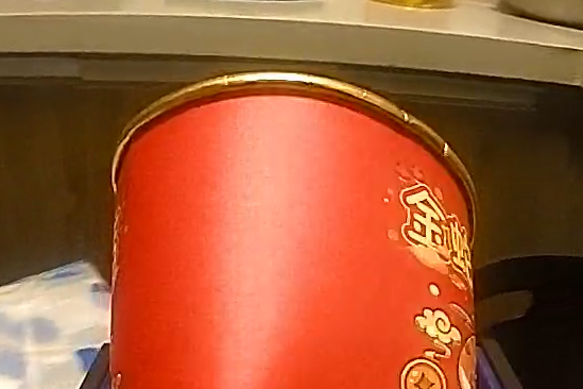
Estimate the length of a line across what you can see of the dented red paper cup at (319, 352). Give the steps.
Actual size ≈ 5.7 cm
Endpoints: (110, 354), (476, 351)
Size in pixels = sqrt((476 - 110)^2 + (354 - 351)^2) = 366 px
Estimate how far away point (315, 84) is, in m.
0.11
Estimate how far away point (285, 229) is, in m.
0.10
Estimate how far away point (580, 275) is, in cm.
39.8
